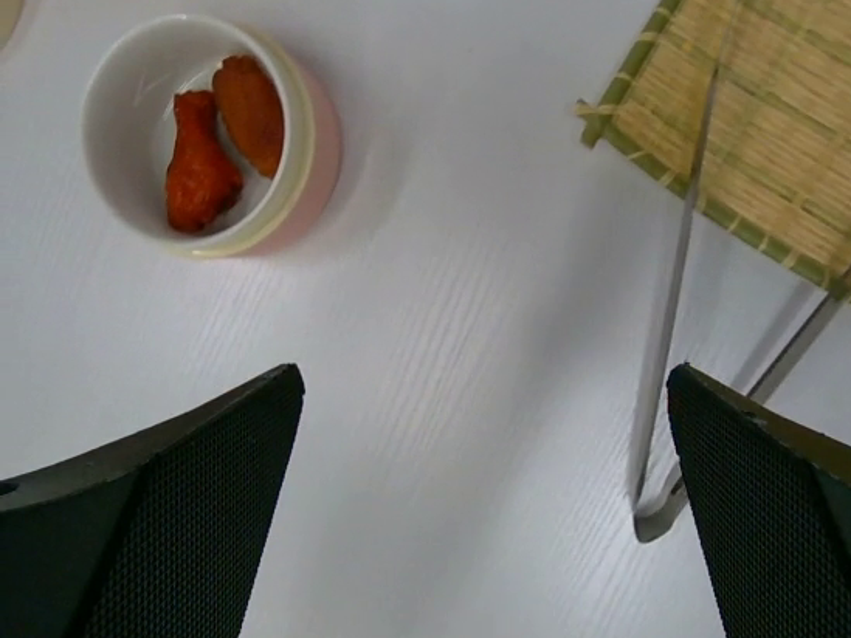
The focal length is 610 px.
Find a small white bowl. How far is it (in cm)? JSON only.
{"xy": [171, 56], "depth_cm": 29.9}
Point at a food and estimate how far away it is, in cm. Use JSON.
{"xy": [205, 183], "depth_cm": 29.1}
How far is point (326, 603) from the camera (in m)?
0.333
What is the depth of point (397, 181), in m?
0.319
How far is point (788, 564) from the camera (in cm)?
9.0
